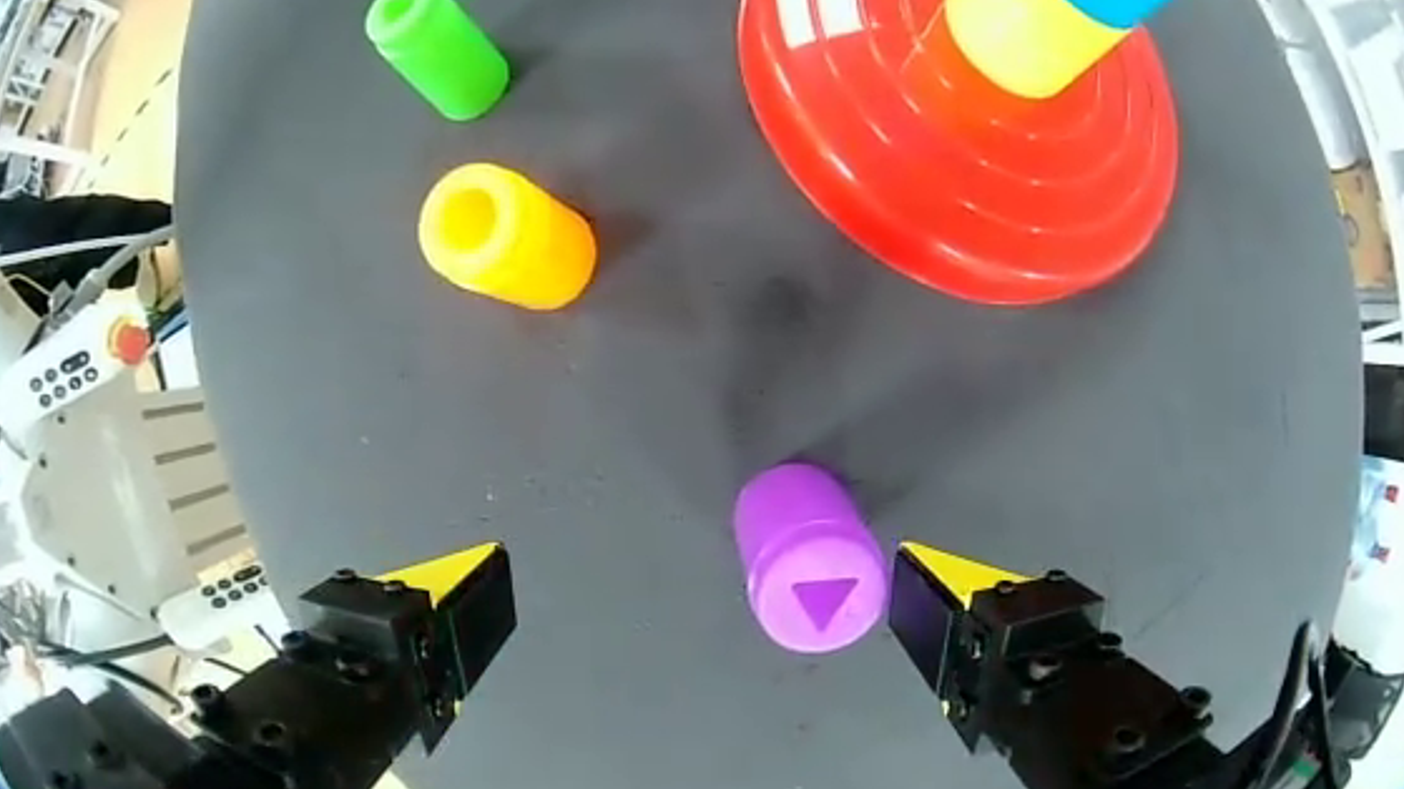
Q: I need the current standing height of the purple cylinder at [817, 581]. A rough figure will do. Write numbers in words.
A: Fifty-four millimetres.
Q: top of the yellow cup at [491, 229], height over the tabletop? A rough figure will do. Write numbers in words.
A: Fifty-three millimetres.
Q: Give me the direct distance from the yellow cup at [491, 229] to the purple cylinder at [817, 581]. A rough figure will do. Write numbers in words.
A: One hundred millimetres.
